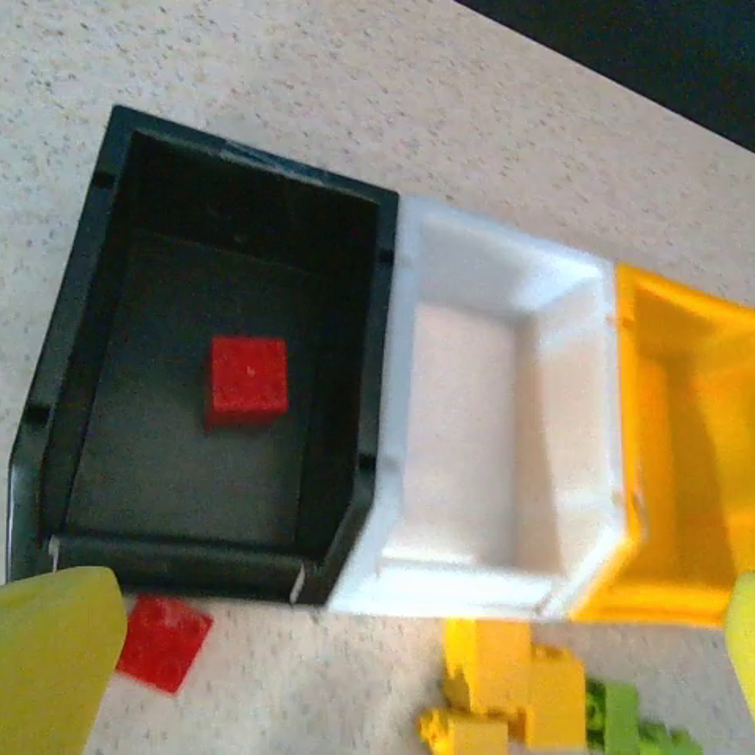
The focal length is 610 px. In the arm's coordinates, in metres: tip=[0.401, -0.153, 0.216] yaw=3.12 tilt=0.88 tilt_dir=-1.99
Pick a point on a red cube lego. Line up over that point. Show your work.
Red cube lego: pixel (247, 392)
Where the gripper would land: (240, 584)
Offset right in the image ≈ -0.005 m
Offset up in the image ≈ 0.078 m
Image right, in the arm's axes = (cos(yaw), sin(yaw)) = (cos(3.12), sin(3.12)) = (-1.000, 0.022)
Image up, in the arm's axes = (-sin(yaw), cos(yaw)) = (-0.022, -1.000)
Move = offset right × image right + offset up × image up = -0.005 × (-1.000, 0.022) + 0.078 × (-0.022, -1.000) = (0.003, -0.078) m
Goal = tip + move = (0.401, -0.153) + (0.003, -0.078) = (0.404, -0.231) m
Distance to move = √(0.003² + (-0.078)²) = 0.078 m
Lined up before moving (within 0.02 m)? 0.078 ≥ 0.02, so no
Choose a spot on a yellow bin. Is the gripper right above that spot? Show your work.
Yellow bin: pixel (708, 463)
Where the gripper would land: (240, 584)
Offset right in the image ≈ 0.274 m
Offset up in the image ≈ 0.070 m
Image right, in the arm's axes = (cos(yaw), sin(yaw)) = (cos(3.12), sin(3.12)) = (-1.000, 0.022)
Image up, in the arm's axes = (-sin(yaw), cos(yaw)) = (-0.022, -1.000)
Move = offset right × image right + offset up × image up = 0.274 × (-1.000, 0.022) + 0.070 × (-0.022, -1.000) = (-0.276, -0.064) m
Goal = tip + move = (0.401, -0.153) + (-0.276, -0.064) = (0.125, -0.217) m
Distance to move = √((-0.276)² + (-0.064)²) = 0.283 m
Lined up (within 0.02 m)? 0.283 ≥ 0.02, so no
